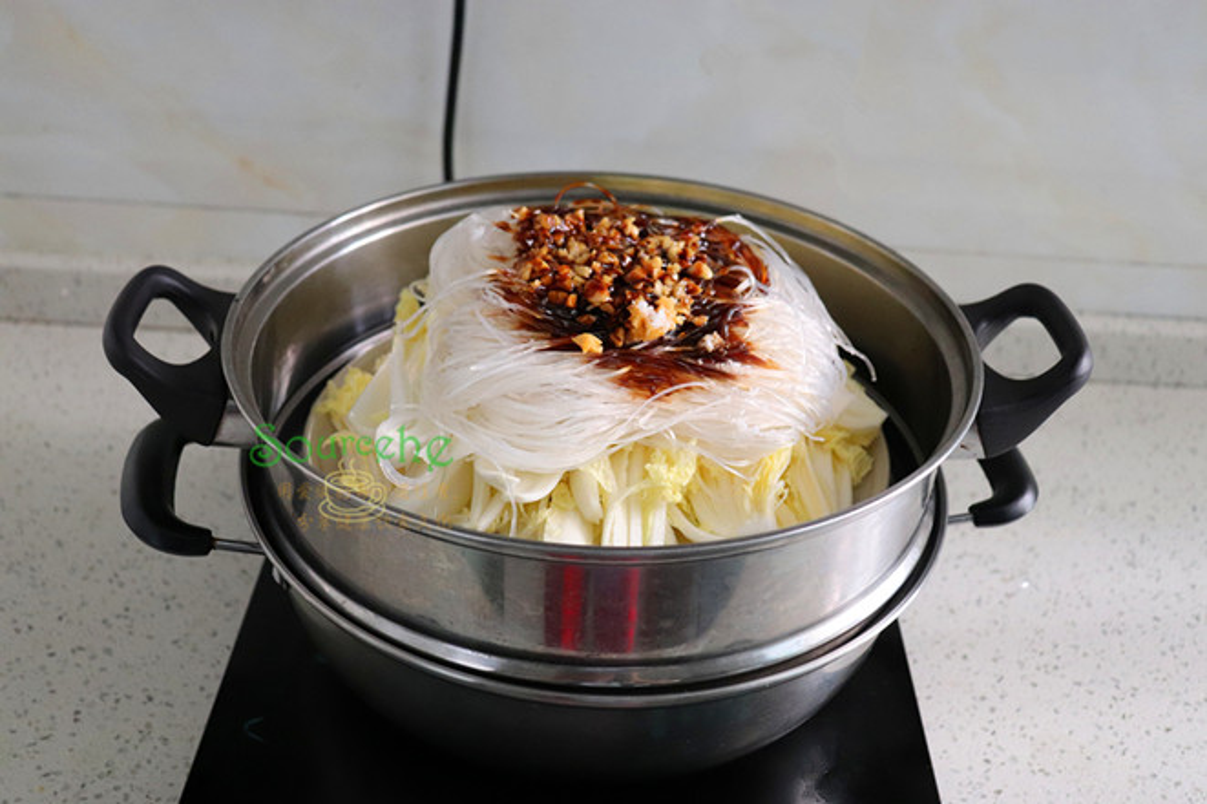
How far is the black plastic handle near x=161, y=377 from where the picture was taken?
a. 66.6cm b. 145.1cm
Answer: a
